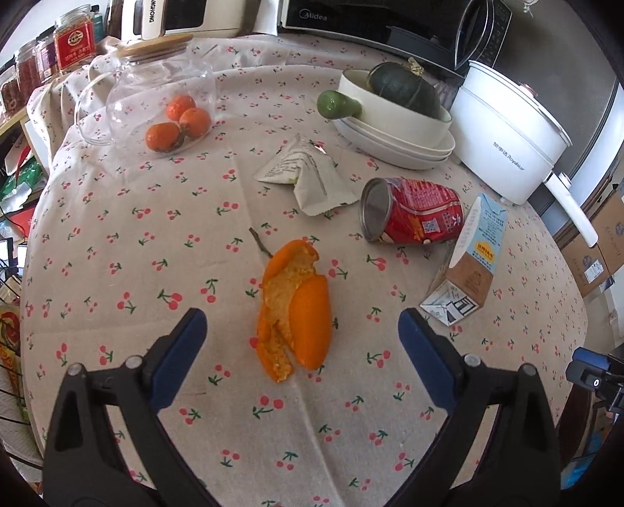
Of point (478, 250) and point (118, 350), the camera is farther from point (478, 250).
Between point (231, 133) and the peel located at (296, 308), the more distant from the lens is point (231, 133).
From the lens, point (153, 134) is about 19 cm away.
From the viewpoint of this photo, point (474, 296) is 12 cm away.
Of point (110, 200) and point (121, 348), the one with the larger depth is point (110, 200).
